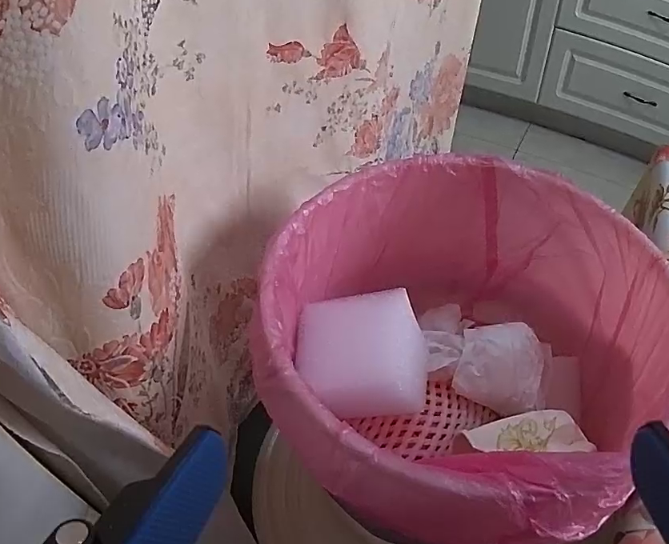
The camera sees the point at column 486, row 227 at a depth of 35.0 centimeters.
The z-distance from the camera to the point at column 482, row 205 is 33.8 centimeters.
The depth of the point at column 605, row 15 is 132.5 centimeters.
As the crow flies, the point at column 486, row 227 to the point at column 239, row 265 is 18.2 centimeters.
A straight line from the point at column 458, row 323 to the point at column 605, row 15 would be 154.1 centimeters long.
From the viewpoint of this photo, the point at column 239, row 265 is 35.4 centimeters away.
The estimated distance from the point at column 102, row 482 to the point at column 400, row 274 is 25.6 centimeters.
